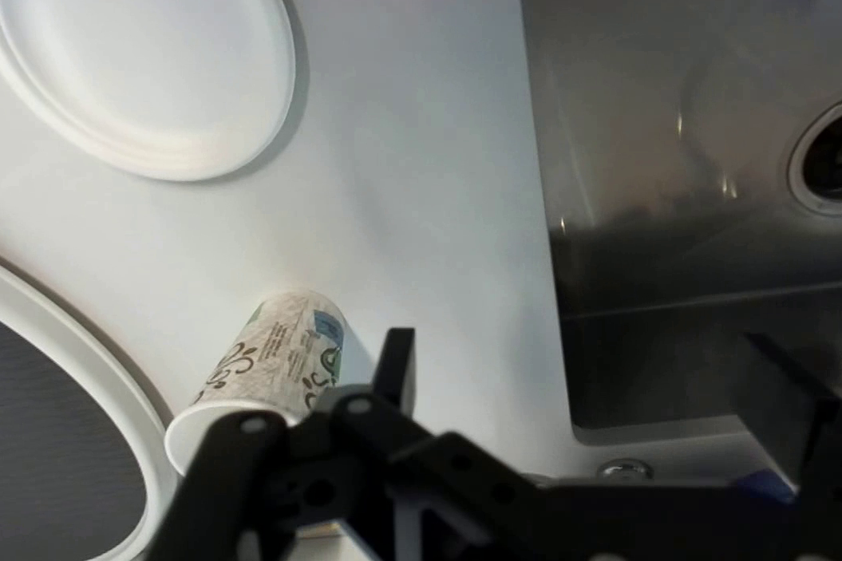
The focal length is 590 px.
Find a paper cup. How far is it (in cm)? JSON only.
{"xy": [289, 352], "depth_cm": 33.9}
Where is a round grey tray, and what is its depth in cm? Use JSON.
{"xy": [18, 447], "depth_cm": 47.2}
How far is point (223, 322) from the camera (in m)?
0.413
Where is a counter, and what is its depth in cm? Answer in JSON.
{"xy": [440, 175], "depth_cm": 33.8}
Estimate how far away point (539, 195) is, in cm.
34.4
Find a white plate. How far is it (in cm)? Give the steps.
Position in the image: (146, 80)
Edge pixels: (13, 90), (294, 90)
Apparent size = 294 - 13 = 281 px
True size ≈ 15.1 cm
Depth = focal length × true size / apparent size = 590 × 15.1 / 281 = 31.7 cm
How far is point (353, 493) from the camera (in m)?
0.116
